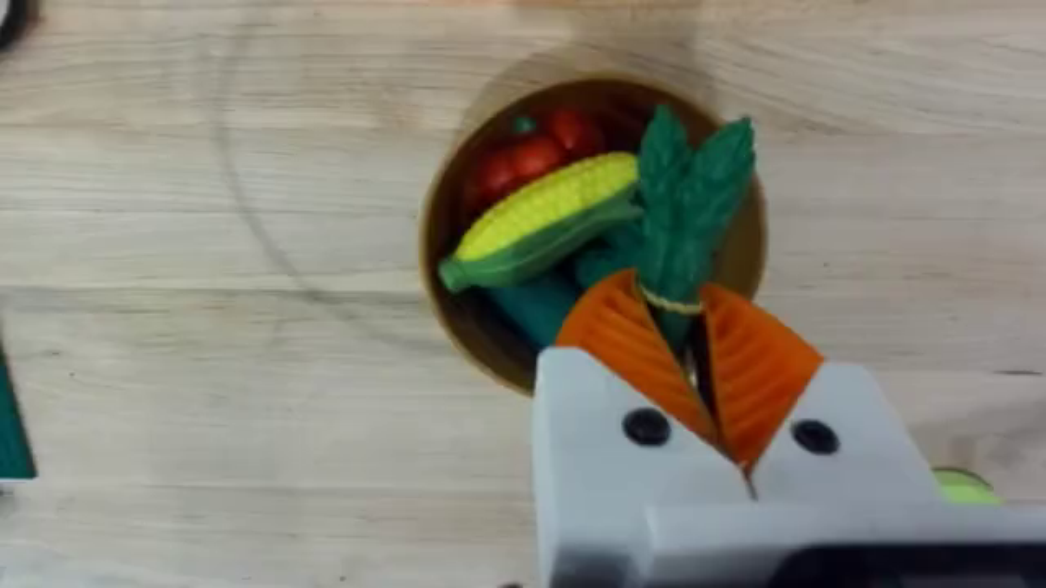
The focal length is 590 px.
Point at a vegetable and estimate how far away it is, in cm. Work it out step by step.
Location: (567, 206)
Opposite edges: (522, 190), (561, 259)
Size in pixels = √((561 - 522)² + (259 - 190)²) = 79 px
Real size ≈ 3.2 cm
Distance = focal length · real size / size in pixels = 590 · 3.2 / 79 = 23.9 cm
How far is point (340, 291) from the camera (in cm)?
34.6
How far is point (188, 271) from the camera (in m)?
0.343
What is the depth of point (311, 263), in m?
0.340
